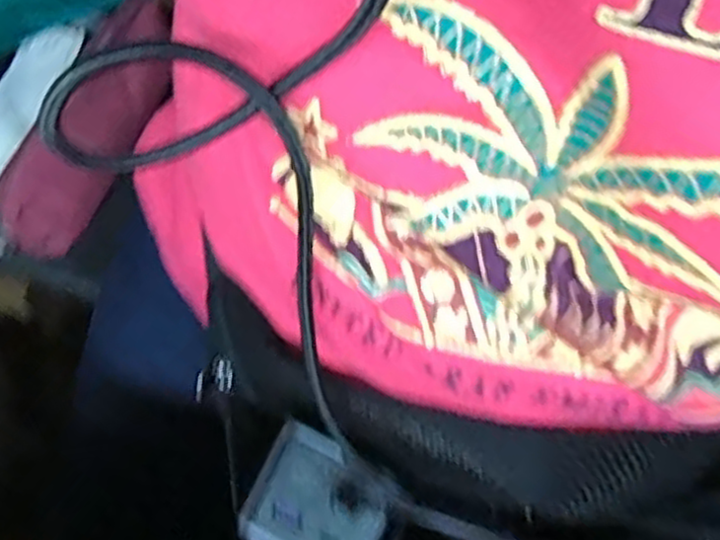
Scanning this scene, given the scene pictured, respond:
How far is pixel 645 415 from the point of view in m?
0.272

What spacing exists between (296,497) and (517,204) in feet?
0.483

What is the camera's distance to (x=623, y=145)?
0.182 meters

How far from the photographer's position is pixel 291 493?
0.293 metres

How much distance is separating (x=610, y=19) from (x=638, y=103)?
0.021 metres

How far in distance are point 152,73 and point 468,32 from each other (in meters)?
0.446

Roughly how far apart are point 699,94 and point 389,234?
99mm

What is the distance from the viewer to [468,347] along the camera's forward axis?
10.04 inches

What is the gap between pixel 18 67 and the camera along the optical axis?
1.812 ft

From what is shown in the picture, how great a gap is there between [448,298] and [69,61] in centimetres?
43.3

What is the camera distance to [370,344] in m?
0.263

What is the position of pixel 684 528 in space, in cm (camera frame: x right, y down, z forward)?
(11.1, 8.9, 29.2)

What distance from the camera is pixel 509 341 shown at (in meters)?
0.257

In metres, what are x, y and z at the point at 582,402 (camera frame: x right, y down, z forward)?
(0.072, 0.043, 0.269)

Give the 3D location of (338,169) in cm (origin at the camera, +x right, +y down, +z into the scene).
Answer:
(-0.7, -2.9, 21.0)

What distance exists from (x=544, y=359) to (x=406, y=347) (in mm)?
44

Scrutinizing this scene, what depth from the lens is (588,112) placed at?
0.182m

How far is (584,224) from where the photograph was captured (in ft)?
0.684
